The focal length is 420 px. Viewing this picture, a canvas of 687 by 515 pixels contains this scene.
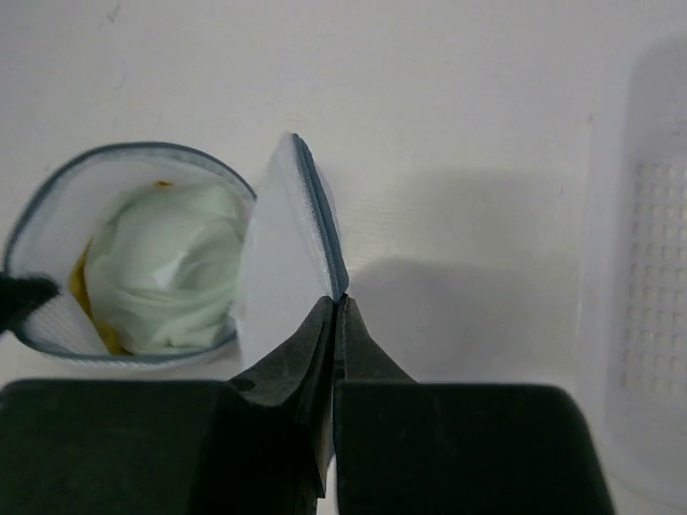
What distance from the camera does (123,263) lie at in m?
0.310

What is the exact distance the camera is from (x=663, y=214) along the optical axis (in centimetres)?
31.3

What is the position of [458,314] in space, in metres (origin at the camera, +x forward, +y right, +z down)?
(0.338, 0.085, 0.048)

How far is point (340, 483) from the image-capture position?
2.9 centimetres

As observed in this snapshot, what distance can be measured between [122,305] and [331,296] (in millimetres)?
235

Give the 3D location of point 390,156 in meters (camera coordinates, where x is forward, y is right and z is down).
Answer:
(0.384, 0.034, -0.090)

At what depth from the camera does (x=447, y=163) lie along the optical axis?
1.205 ft

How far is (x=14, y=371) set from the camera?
45.8cm

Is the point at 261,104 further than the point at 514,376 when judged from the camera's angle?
Yes

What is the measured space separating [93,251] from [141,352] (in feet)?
0.270

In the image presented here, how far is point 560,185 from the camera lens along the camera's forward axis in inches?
13.26

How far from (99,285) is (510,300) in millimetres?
311

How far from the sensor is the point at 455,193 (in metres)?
0.360

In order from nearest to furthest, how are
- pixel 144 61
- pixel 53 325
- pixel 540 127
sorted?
pixel 53 325
pixel 540 127
pixel 144 61

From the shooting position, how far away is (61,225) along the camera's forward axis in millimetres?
282

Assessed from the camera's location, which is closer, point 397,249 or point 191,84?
point 397,249

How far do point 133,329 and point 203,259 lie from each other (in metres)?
0.076
